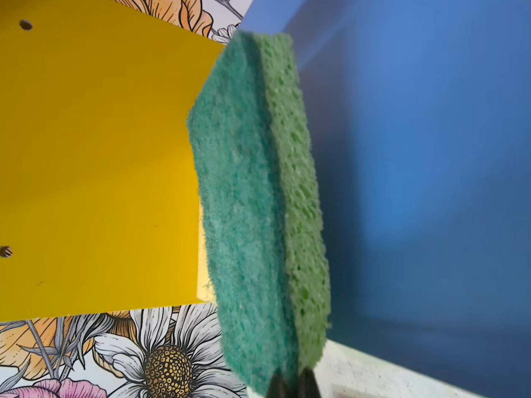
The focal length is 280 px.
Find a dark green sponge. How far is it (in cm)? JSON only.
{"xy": [249, 133], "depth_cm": 9.5}
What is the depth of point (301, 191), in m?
0.093
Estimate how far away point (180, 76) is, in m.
0.218
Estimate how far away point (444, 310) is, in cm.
7.5
